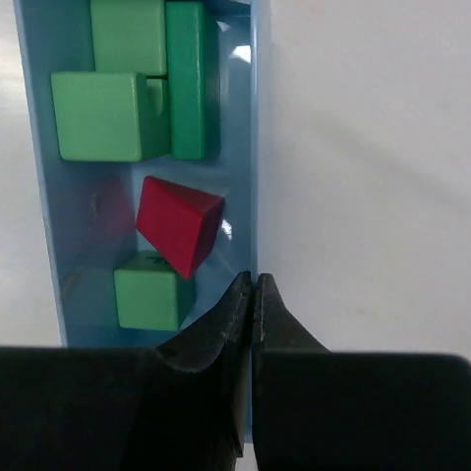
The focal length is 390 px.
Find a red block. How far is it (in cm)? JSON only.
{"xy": [179, 216], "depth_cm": 16.4}
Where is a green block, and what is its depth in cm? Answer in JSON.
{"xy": [155, 297], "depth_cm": 17.0}
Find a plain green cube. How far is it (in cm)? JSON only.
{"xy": [127, 27], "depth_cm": 13.6}
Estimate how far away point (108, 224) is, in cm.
16.3
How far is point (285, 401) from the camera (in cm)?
3.1
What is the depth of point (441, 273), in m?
0.297
